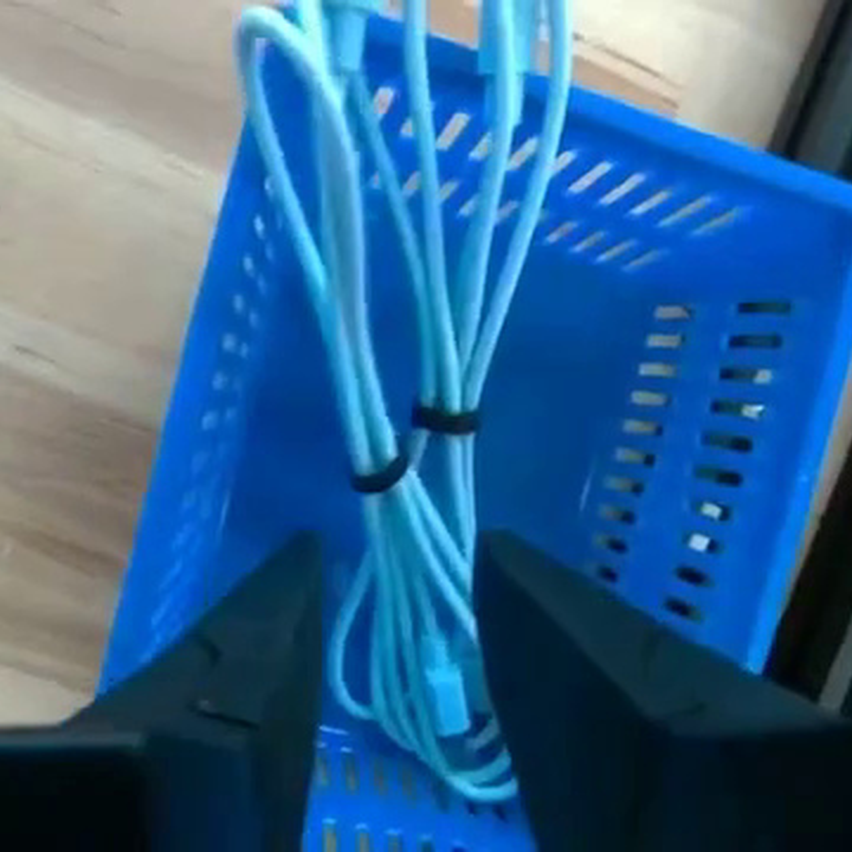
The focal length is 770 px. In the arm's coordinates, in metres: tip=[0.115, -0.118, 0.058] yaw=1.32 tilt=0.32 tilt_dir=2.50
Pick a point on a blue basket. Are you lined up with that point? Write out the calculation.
Blue basket: at (749, 403)
Spot straight below the gripper: (342, 487)
Offset right in the picture ≈ 0.081 m
Offset up in the picture ≈ 0.021 m
Picture right, in the arm's axes = (cos(yaw), sin(yaw)) = (cos(1.32), sin(1.32)) = (0.248, 0.969)
Picture up, in the arm's axes = (-sin(yaw), cos(yaw)) = (-0.969, 0.248)
Move = offset right · picture right + offset up · picture up = 0.081 · (0.248, 0.969) + 0.021 · (-0.969, 0.248) = (0.000, 0.084) m
New position = tip + move = (0.115, -0.118) + (0.000, 0.084) = (0.115, -0.034) m
Length of the move = √(0.000² + 0.084²) = 0.084 m
Lined up (within 0.02 m)? 0.084 ≥ 0.02, so no
